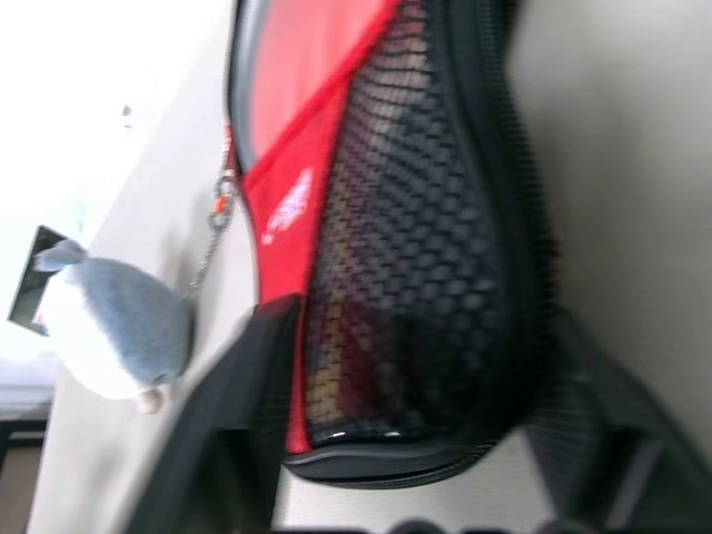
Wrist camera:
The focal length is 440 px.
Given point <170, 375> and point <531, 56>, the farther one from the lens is point <170, 375>.
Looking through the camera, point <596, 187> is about 0.097 m away.
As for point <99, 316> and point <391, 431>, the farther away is point <99, 316>.
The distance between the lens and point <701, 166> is 0.085 m.
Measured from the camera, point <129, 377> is 0.268 m away.
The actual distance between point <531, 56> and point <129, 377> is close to 0.269 m.
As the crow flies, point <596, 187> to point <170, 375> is 0.264 m.
